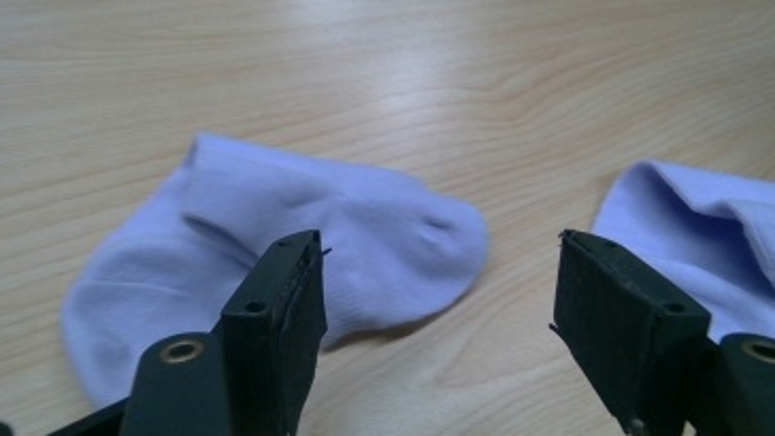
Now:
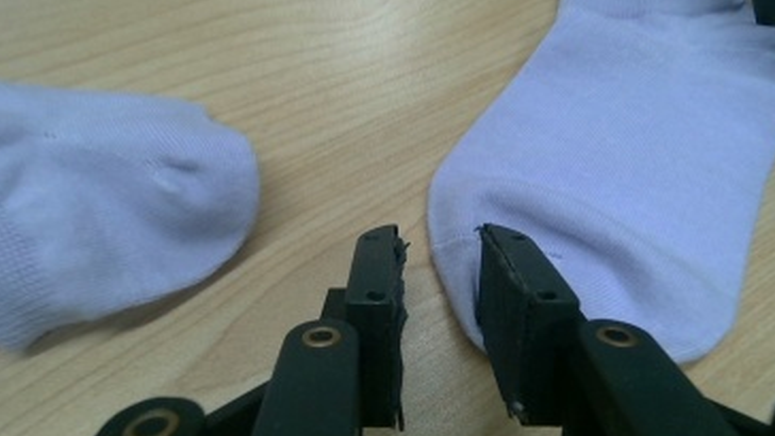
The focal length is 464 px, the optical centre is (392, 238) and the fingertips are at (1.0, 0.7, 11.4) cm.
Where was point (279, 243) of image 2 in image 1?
[490, 286]
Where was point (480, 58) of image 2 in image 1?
[609, 158]
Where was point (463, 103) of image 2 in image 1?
[602, 192]
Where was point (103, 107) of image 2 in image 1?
[369, 176]
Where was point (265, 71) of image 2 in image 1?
[451, 155]
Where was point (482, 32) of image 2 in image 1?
[609, 137]
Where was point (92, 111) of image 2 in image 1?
[364, 179]
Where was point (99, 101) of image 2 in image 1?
[363, 171]
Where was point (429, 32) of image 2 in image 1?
[567, 135]
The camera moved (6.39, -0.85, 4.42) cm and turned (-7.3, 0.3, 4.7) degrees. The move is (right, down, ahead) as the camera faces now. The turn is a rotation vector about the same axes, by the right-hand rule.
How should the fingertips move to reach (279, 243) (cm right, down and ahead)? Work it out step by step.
Same point in image 1: (490, 286)
Lens distortion: small
With the camera's turn undone = (490, 286) rotated by (7.3, -0.3, -4.7) degrees = (488, 219)
Disparity in x = 488 - 279 = 209 px
Pixels from centre = 488 - 392 = 96 px
Depth = (focal length × move right - pixels from centre × move ahead) / disparity = (464 × 6.39 - 96 × 4.42) / 209 = (2964.96 - 424.32) / 209 = 2540.64 / 209 = 12.2 cm
Right of the camera = (x - centre x) × depth / focal length = (279 - 392) × 12.2 / 464 = -3.0 cm
Down from the camera = (y - centre y) × depth / focal length = (243 - 238) × 12.2 / 464 = 0.1 cm
Offset = (right, down, depth) - fingertips = (-3.0, 0.1, 12.2) - (1.0, 0.7, 11.4) = (-4.0, -0.6, 0.8) cm
Between the fingers? maybe
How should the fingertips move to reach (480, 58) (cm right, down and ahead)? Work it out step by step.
Same point in image 1: (609, 158)
Lens distortion: small
With the camera's turn undone = (609, 158) rotated by (7.3, -0.3, -4.7) degrees = (603, 77)
Disparity in x = 603 - 480 = 123 px
Pixels from centre = 603 - 392 = 211 px
Depth = (focal length × move right - pixels from centre × move ahead) / disparity = (464 × 6.39 - 211 × 4.42) / 123 = (2964.96 - 932.62) / 123 = 2032.34 / 123 = 16.5 cm
Right of the camera = (x - centre x) × depth / focal length = (480 - 392) × 16.5 / 464 = 3.1 cm
Down from the camera = (y - centre y) × depth / focal length = (58 - 238) × 16.5 / 464 = -6.4 cm
Offset = (right, down, depth) - fingertips = (3.1, -6.4, 16.5) - (1.0, 0.7, 11.4) = (2.1, -7.1, 5.1) cm
Between the fingers? no
